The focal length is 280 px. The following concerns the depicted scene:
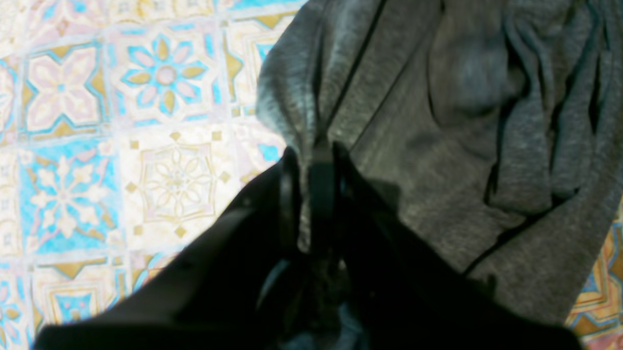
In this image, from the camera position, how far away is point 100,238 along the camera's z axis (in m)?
0.213

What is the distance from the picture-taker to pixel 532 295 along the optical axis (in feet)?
0.523

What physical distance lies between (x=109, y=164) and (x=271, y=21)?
0.169m

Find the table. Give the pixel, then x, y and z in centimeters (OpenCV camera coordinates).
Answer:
[111,144], at (-15.7, -2.4, 21.9)

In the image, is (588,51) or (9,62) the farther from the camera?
(9,62)

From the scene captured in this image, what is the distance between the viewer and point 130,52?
22.5cm

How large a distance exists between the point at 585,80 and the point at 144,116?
1.017 ft

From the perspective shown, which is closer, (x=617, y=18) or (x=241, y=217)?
(x=241, y=217)

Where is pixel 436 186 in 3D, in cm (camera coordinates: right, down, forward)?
(7.9, 0.7, 17.3)

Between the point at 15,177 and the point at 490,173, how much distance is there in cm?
36.0

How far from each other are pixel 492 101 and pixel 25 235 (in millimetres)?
359

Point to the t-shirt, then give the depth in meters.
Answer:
(443, 144), 0.177 meters

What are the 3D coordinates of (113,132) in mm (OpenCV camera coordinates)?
(-156, -34, 220)

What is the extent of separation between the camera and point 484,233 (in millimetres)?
172

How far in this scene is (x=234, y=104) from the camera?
0.214 meters

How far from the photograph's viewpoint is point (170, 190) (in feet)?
0.693

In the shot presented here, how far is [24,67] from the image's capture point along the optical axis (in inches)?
9.20

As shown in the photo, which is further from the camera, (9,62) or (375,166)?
(9,62)

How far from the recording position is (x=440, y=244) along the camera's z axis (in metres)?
0.168
